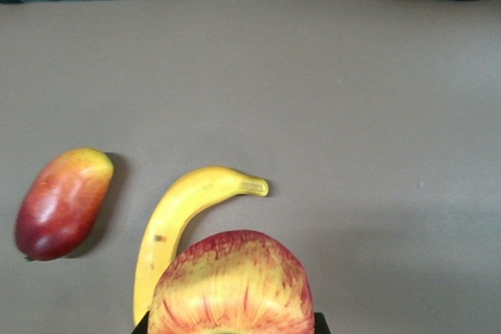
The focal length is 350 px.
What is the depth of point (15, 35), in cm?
37.5
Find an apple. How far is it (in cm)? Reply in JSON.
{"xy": [230, 324], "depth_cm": 11.7}
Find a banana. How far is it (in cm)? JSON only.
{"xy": [204, 187], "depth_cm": 31.7}
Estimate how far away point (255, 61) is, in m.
0.352
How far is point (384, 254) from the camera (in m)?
0.335
